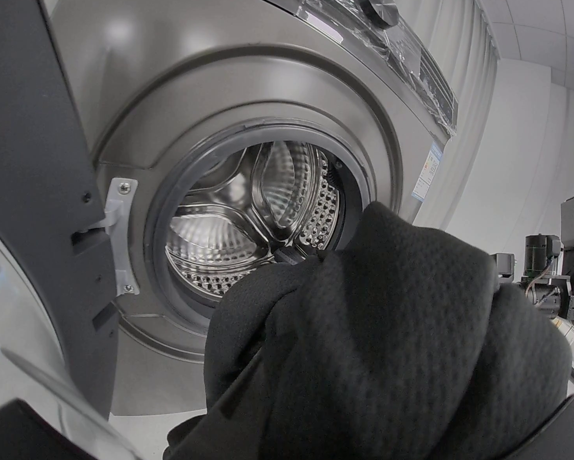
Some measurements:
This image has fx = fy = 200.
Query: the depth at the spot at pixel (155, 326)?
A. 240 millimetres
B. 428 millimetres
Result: A.
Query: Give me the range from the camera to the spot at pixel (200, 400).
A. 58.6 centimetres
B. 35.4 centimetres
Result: B.
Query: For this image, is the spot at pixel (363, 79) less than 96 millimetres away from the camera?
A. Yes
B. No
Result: B.
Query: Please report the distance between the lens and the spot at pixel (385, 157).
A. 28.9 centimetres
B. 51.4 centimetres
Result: A.
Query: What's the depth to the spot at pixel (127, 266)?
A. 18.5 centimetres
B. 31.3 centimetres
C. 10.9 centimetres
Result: A.
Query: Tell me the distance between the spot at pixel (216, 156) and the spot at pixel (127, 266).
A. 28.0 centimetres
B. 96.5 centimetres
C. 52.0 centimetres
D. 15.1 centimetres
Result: D.
